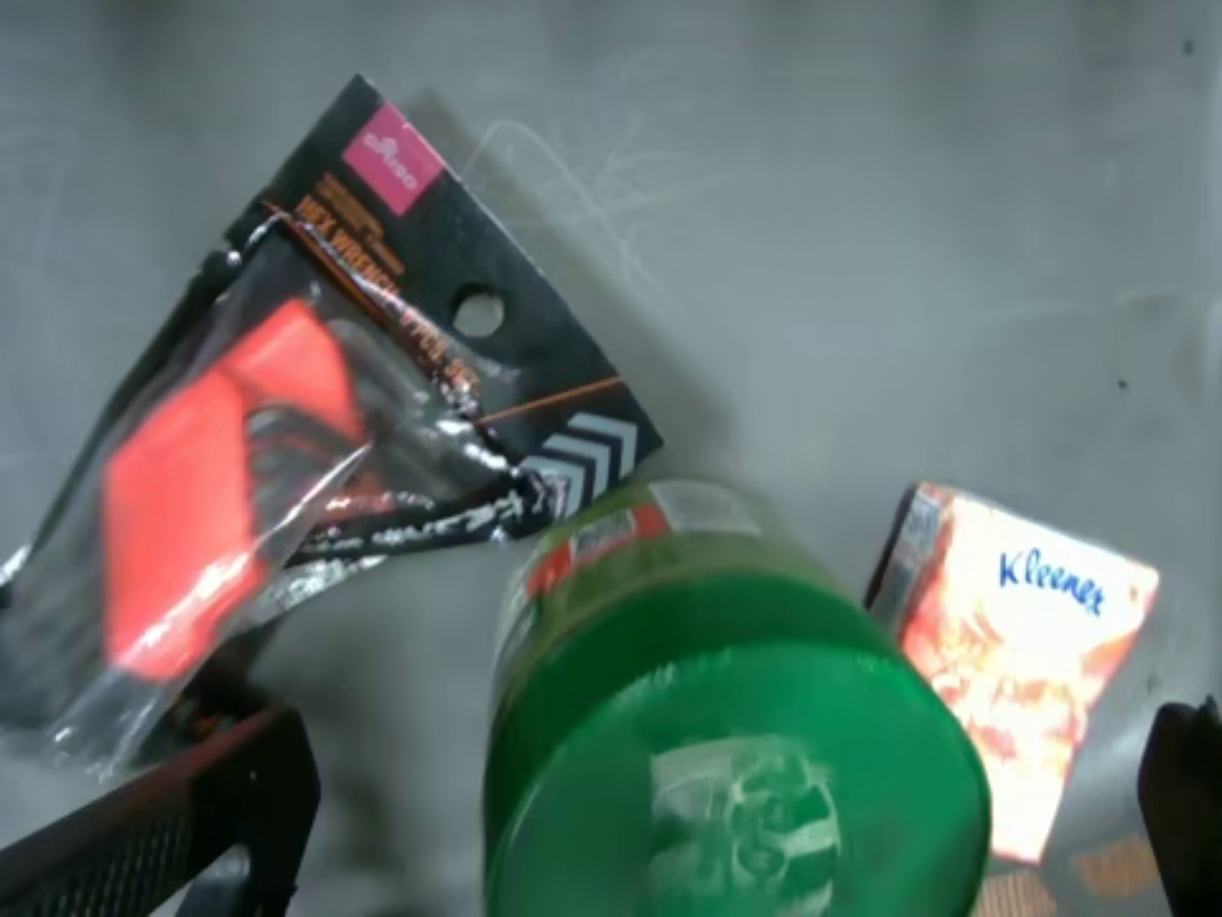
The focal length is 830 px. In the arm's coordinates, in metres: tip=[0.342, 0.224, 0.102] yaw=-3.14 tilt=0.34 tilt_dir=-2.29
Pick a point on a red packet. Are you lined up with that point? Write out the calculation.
Red packet: pixel (1017, 607)
Where the gripper would land: (723, 752)
Error right in the image: about 0.075 m
Error up in the image: about -0.010 m, after correcting for the viewing angle (in raw pixels, the point is above the landing spot)
Image right, in the arm's axes = (cos(yaw), sin(yaw)) = (cos(-3.14), sin(-3.14)) = (-1.000, -0.002)
Image up, in the arm's axes = (-sin(yaw), cos(yaw)) = (0.002, -1.000)
Move = error right * image right + error up * image up = 0.075 * (-1.000, -0.002) + (-0.010) * (0.002, -1.000) = (-0.075, 0.010) m
New position = tip + move = (0.342, 0.224) + (-0.075, 0.010) = (0.267, 0.234) m
Distance to move = sqrt((-0.075)^2 + 0.010^2) = 0.076 m
Lined up (within 0.02 m)? 0.076 >= 0.02, so no
